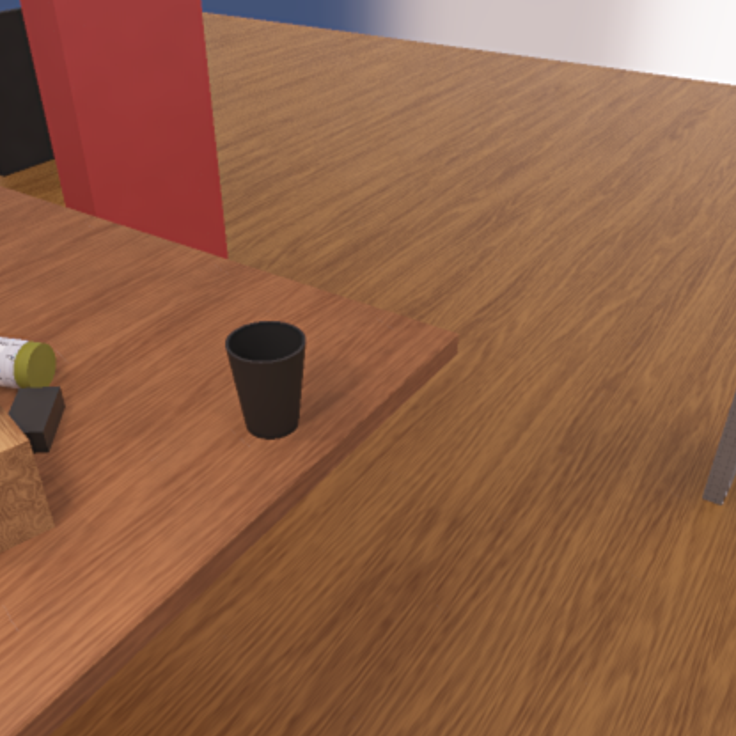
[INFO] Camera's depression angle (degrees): 33
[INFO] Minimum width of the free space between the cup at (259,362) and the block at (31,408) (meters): 0.174
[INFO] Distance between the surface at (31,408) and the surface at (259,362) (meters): 0.232
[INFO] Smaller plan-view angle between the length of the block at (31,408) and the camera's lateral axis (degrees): 84
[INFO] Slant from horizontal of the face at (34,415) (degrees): 0
